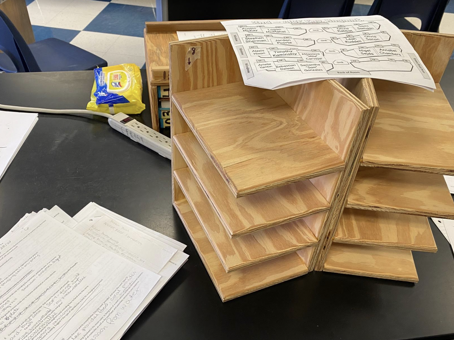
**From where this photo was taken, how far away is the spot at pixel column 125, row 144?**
100.9 cm

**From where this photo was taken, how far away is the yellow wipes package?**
104.9 cm

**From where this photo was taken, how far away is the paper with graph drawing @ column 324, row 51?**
68.2 cm

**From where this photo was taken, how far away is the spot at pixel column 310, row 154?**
65.2 cm

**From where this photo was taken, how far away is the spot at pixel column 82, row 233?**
82.0 cm

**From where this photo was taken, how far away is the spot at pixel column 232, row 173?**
62.3 cm

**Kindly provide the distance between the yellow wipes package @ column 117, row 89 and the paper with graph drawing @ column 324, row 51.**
51.3 cm

